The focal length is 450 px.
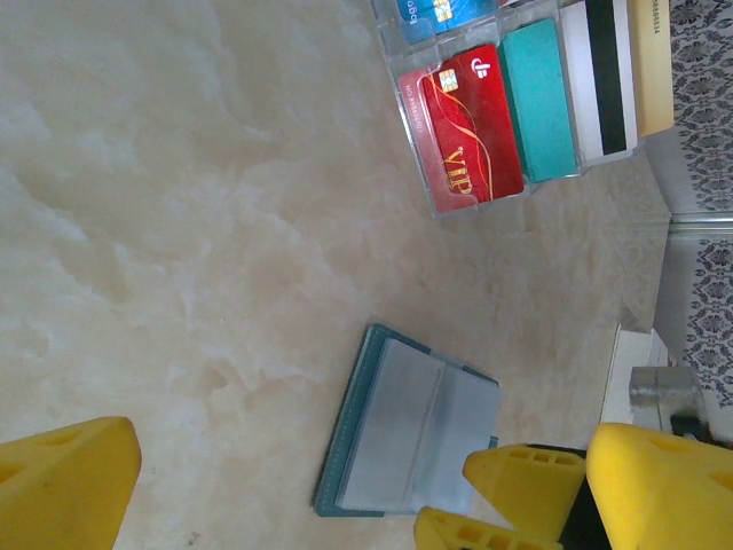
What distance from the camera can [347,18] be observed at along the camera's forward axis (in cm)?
22.9

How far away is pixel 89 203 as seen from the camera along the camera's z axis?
6.01 inches

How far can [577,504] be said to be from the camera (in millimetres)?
225

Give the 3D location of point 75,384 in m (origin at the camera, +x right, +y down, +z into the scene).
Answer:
(-0.097, 0.036, 0.153)

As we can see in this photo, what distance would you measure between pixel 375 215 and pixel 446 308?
0.306 ft

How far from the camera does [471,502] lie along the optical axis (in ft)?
1.136

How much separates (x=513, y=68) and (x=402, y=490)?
25.1 cm

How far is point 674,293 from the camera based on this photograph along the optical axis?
80.2 centimetres

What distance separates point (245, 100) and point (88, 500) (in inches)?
6.36

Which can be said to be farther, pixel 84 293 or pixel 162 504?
pixel 162 504

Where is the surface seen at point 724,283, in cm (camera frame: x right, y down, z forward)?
(62.3, 0.8, 75.9)

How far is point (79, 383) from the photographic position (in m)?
0.153

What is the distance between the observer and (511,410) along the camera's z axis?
389 millimetres

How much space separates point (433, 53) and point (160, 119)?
157 millimetres

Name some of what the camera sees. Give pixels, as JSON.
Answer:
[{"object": "clear tray", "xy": [426, 183]}]

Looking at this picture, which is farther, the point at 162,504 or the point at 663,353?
the point at 663,353

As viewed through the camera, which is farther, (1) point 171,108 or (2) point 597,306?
(2) point 597,306

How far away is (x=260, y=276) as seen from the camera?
203 mm
